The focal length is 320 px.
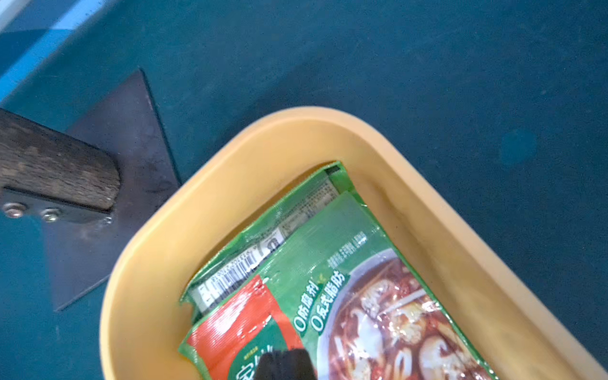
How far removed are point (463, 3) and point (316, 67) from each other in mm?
91

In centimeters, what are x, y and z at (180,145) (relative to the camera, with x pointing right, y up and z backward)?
(-9.6, 3.3, -24.0)

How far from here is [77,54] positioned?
0.990ft

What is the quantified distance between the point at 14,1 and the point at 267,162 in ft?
0.959

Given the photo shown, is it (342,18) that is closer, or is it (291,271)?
(291,271)

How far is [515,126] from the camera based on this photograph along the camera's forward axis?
178mm

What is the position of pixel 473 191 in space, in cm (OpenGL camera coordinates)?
(8.7, -0.1, -17.7)

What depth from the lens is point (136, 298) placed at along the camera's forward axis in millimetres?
152

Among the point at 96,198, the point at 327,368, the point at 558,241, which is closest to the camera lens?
the point at 327,368

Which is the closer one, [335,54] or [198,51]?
[335,54]

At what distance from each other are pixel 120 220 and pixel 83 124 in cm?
10.4

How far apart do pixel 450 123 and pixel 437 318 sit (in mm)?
100

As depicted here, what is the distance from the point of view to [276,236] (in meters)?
0.165

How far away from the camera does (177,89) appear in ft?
0.827

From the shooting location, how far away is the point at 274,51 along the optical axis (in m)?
0.231

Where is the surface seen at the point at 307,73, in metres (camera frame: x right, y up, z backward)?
(0.001, 0.074, -0.219)

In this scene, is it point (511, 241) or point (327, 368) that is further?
point (511, 241)

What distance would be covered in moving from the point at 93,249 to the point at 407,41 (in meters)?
0.268

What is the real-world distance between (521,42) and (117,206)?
286 mm

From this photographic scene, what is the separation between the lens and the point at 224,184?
0.155m

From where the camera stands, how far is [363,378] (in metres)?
0.140

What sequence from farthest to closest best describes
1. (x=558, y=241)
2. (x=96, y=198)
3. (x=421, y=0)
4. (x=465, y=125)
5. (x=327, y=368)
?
(x=96, y=198), (x=421, y=0), (x=465, y=125), (x=558, y=241), (x=327, y=368)

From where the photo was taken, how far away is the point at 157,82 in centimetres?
26.1
